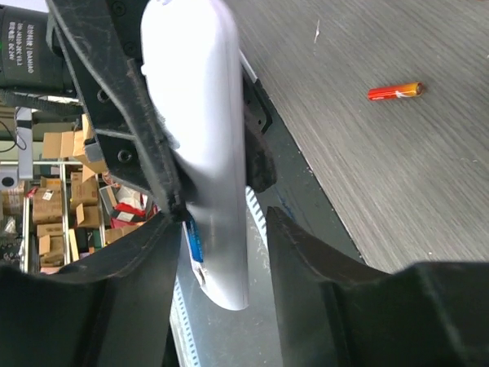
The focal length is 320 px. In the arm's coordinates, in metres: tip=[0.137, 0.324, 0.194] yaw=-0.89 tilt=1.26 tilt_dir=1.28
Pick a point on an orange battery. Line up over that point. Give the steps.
Orange battery: pixel (410, 90)
Spot straight below the gripper: (432, 200)
Gap right in the picture ≈ -0.009 m
Gap up in the picture ≈ 0.083 m
Picture right, in the arm's axes = (cos(yaw), sin(yaw)) = (cos(-0.89), sin(-0.89)) = (0.629, -0.777)
Picture up, in the arm's axes = (-sin(yaw), cos(yaw)) = (0.777, 0.629)
Move = gap right × picture right + gap up × picture up = -0.009 × (0.629, -0.777) + 0.083 × (0.777, 0.629) = (0.059, 0.059) m
New position = tip + move = (0.137, 0.324) + (0.059, 0.059) = (0.196, 0.383) m
Distance to move = √(0.059² + 0.059²) = 0.083 m
Lined up before the move (within 0.02 m)? 0.083 ≥ 0.02, so no
